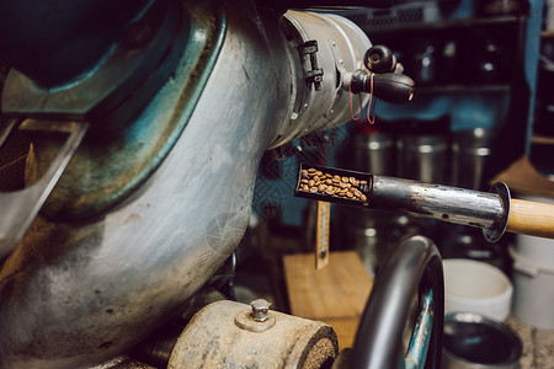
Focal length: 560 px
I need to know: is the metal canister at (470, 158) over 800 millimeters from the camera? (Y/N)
Y.
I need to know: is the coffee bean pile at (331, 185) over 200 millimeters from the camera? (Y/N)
Y.
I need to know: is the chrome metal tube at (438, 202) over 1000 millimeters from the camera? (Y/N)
N.
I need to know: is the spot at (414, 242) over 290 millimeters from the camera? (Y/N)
Y.
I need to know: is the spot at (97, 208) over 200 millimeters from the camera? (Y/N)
Y.
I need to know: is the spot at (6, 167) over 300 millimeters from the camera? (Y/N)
Y.
